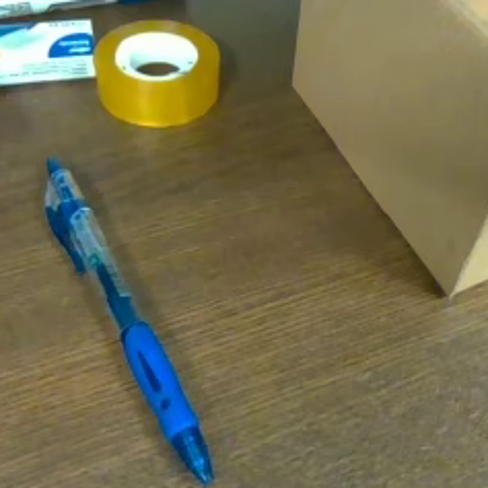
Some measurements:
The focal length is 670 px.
Q: Hey, how would you shift the blue pen seen at 71,219 so it ends up where the yellow tape roll seen at 153,99 is? Use the camera's left/right, up/down and forward/back.
1. left by 23 mm, down by 52 mm, forward by 38 mm
2. right by 23 mm, down by 52 mm, forward by 38 mm
3. left by 23 mm, up by 52 mm, forward by 38 mm
4. right by 23 mm, up by 52 mm, forward by 38 mm
A: 4. right by 23 mm, up by 52 mm, forward by 38 mm
Q: Would the robot find the yellow tape roll narrow enough for its fingers, which open to 20 mm?
1. Yes
2. No
A: 2. No
